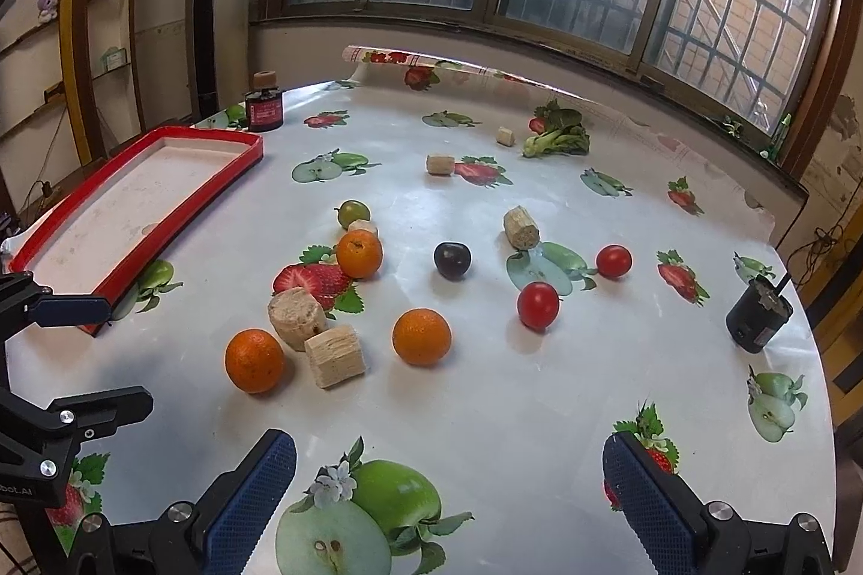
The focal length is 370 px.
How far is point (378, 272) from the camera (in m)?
0.28
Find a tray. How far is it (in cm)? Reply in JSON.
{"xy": [173, 168], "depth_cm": 33.7}
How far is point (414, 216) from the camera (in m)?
0.33
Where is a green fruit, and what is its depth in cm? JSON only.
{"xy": [333, 551], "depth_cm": 15.2}
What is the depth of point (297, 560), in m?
0.14
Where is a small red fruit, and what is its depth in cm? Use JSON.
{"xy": [539, 299], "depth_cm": 24.9}
